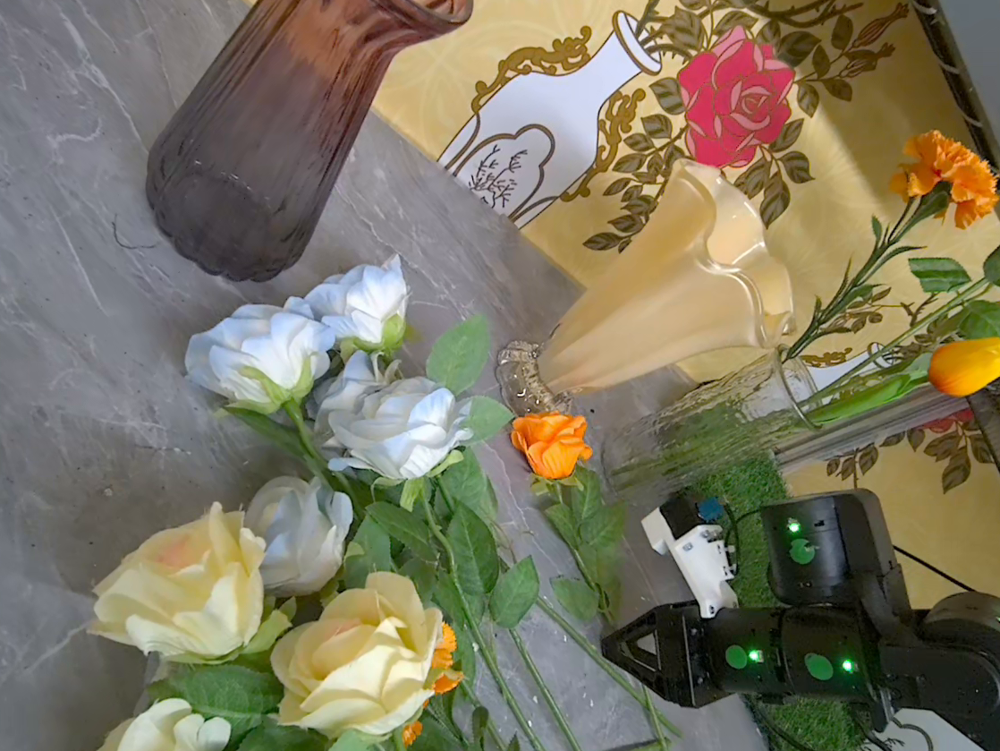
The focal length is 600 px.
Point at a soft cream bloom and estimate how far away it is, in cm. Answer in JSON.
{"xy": [181, 598], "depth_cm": 24.0}
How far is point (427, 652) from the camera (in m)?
0.27
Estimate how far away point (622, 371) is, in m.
0.49
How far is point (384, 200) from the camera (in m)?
0.55
